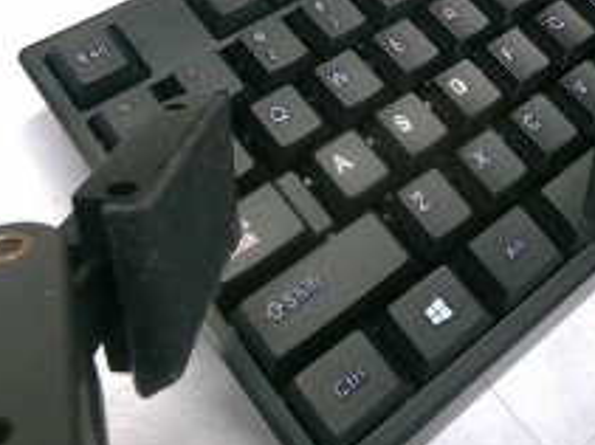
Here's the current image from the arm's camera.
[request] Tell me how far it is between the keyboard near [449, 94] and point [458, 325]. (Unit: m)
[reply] approx. 0.06 meters
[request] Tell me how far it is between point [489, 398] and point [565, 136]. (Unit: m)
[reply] approx. 0.07 meters
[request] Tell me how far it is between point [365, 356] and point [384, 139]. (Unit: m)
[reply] approx. 0.05 meters
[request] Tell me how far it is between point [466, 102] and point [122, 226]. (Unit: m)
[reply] approx. 0.10 meters
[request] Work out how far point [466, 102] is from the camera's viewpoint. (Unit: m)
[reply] approx. 0.15 meters
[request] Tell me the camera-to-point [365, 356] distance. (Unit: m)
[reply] approx. 0.12 meters
